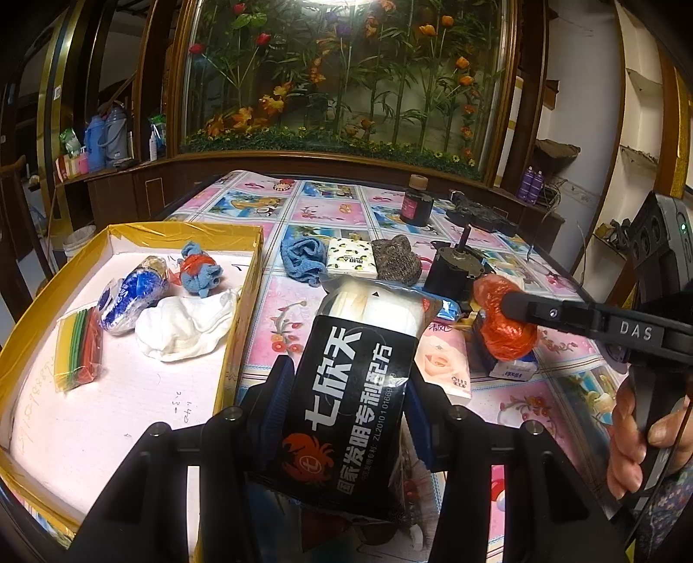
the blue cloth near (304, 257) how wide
Approx. 5 centimeters.
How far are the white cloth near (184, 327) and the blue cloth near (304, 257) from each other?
Approx. 14 centimeters.
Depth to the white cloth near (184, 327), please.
Approx. 17 centimeters.
